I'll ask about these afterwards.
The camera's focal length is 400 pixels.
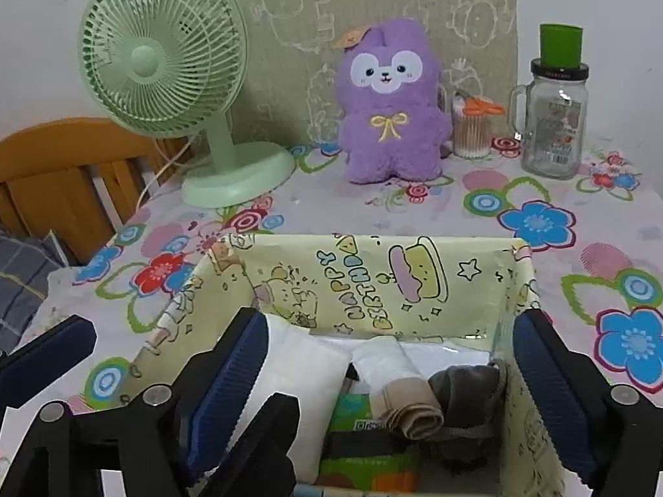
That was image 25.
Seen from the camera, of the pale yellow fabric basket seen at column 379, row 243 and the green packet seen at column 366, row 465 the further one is the pale yellow fabric basket.
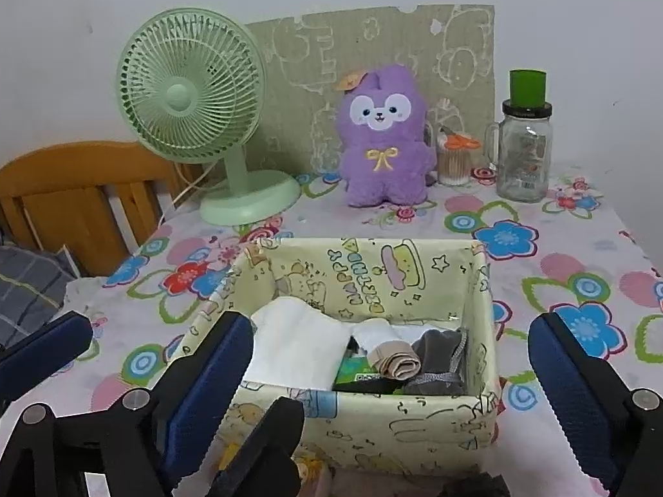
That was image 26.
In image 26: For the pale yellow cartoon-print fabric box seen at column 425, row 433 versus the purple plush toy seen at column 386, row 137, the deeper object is the purple plush toy.
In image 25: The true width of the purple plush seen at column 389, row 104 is 131 millimetres.
